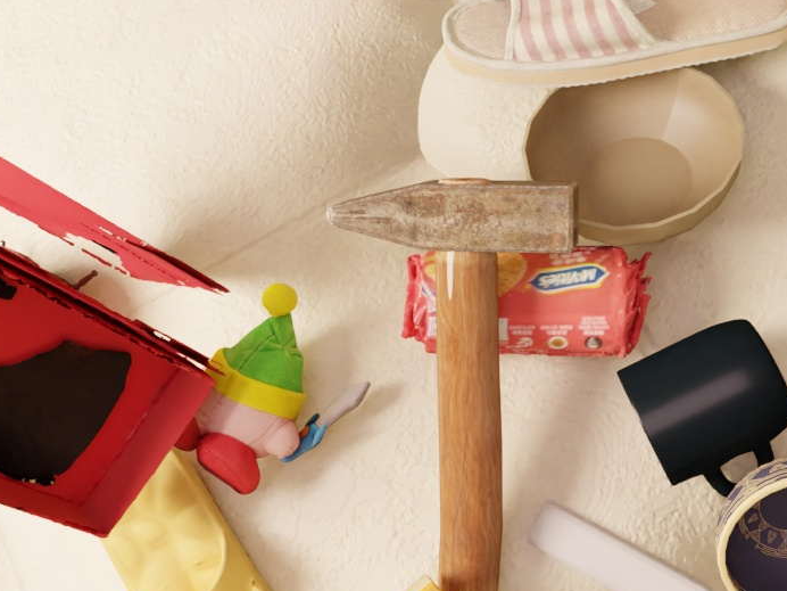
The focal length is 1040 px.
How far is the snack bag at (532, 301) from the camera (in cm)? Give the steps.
Edges: (406, 295), (649, 300)
Actual size ≈ 17.1 cm
Size in pixels = √((649 - 406)² + (300 - 295)²) = 243 px
Distance from the camera = focal length · actual size / size in pixels = 1040 · 17.1 / 243 = 73.2 cm
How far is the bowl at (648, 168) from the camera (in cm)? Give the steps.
Edges: (524, 152), (744, 152)
Actual size ≈ 15.4 cm
Size in pixels = 744 - 524 = 220 px
Distance from the camera = focal length · actual size / size in pixels = 1040 · 15.4 / 220 = 72.8 cm
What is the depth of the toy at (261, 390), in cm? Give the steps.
Edges: (176, 446), (293, 328)
Actual size ≈ 11.8 cm
Size in pixels = √((293 - 176)² + (446 - 328)²) = 166 px
Distance from the camera = focal length · actual size / size in pixels = 1040 · 11.8 / 166 = 73.9 cm
